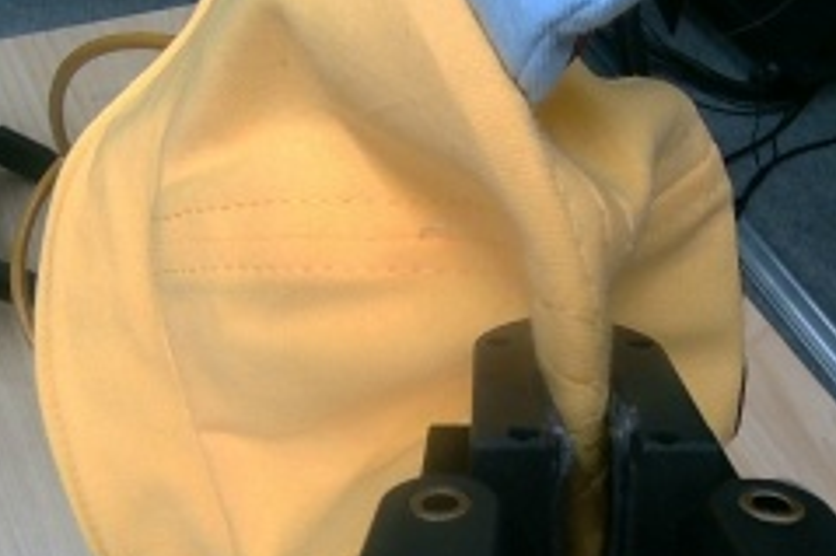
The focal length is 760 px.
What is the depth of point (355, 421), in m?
0.145
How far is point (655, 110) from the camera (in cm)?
12.8
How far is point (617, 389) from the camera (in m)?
0.092
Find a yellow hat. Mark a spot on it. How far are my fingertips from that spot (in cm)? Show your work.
Where the fingertips would meet: at (544, 410), depth ≈ 11.2 cm
Yellow hat: at (330, 204), depth ≈ 13.6 cm
Ahead = object depth − fingertip depth = 13.6 − 11.2 = 2.4 cm
Right of the fingertips ≈ -3.6 cm
Down from the fingertips ≈ -3.5 cm
Total distance = √(ahead² + right² + down²) = √(2.4² + (-3.6)² + (-3.5)²) = 5.6 cm
